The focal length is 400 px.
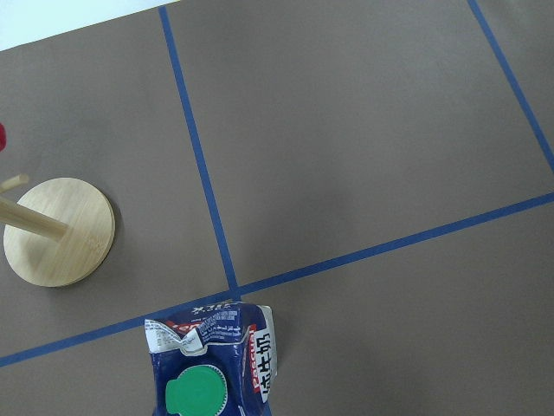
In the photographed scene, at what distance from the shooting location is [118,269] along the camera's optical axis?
0.46 m

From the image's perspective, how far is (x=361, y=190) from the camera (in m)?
0.47

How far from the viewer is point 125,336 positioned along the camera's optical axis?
1.453 ft

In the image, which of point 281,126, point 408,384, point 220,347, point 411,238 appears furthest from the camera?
point 281,126

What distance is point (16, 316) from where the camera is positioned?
0.45 meters

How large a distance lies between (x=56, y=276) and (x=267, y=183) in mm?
259

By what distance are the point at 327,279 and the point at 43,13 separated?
530mm

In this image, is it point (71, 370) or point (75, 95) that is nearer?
point (71, 370)

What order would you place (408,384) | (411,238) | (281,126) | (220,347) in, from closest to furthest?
(220,347), (408,384), (411,238), (281,126)

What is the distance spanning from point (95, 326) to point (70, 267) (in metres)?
0.07

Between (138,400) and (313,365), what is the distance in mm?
190

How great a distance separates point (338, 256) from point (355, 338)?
89 mm

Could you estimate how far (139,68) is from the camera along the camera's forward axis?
0.53 meters

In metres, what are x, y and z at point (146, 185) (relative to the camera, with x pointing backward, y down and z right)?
(-0.486, -0.030, -0.157)

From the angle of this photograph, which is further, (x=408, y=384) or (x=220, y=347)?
(x=408, y=384)

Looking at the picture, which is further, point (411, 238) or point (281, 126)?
point (281, 126)

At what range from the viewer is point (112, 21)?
21.50 inches

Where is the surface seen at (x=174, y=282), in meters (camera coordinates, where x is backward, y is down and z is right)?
(-0.456, 0.082, -0.116)

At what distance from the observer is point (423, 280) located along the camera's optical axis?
445mm

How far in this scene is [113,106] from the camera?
1.686ft

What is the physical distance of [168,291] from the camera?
45.3 cm

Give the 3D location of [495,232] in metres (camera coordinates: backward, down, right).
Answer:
(-0.455, 0.025, 0.246)

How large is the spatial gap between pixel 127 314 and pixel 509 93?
1.723ft
